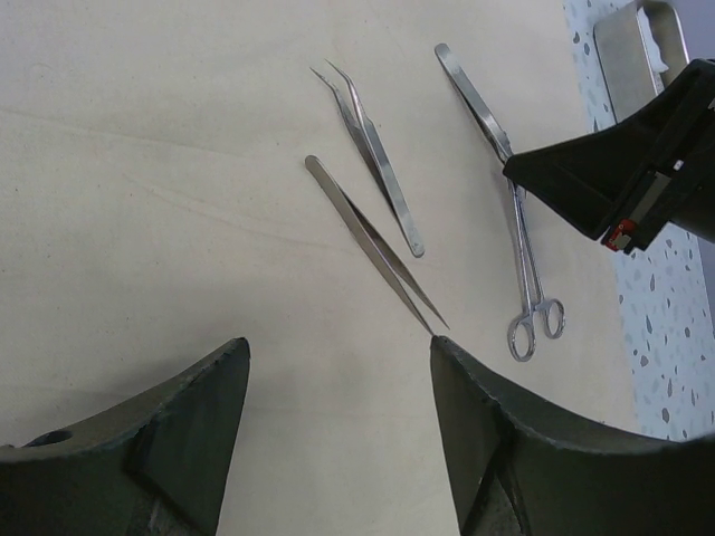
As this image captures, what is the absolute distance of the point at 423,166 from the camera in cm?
27.0

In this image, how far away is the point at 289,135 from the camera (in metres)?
0.212

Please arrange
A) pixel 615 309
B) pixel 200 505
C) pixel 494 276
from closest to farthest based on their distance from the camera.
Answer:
pixel 200 505 → pixel 494 276 → pixel 615 309

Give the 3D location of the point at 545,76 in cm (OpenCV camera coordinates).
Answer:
(16.2, -17.5, 38.6)

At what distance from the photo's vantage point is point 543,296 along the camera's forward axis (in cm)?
33.8

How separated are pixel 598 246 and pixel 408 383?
274 mm

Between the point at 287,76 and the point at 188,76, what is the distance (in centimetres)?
5.1

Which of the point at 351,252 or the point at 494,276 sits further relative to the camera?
the point at 494,276

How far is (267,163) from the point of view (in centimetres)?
20.3

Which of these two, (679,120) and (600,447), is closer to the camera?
(600,447)

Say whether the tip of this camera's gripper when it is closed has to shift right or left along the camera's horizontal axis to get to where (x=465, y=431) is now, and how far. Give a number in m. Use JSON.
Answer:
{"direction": "right", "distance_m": 0.032}

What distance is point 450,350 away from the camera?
0.416 feet

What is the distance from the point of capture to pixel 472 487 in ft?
0.322

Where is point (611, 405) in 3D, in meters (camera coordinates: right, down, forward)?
(0.221, 0.120, 0.386)

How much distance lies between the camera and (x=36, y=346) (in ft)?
0.464

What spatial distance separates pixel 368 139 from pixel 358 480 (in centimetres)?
17.6

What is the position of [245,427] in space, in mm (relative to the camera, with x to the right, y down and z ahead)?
(-50, 65, 181)

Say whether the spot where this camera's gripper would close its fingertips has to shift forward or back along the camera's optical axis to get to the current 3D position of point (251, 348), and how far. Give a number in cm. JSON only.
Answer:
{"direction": "forward", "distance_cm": 3.9}

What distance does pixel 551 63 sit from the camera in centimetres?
39.8

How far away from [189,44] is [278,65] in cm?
4.3

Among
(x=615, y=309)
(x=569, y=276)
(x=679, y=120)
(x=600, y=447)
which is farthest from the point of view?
(x=615, y=309)

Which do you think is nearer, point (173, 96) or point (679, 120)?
point (173, 96)

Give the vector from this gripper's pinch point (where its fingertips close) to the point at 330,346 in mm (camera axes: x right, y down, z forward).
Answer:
(-9, 12, 63)

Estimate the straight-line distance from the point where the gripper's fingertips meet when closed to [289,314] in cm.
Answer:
5.9

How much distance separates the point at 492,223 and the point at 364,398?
15.9 centimetres

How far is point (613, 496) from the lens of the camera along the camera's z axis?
51 millimetres

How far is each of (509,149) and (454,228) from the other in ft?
0.321
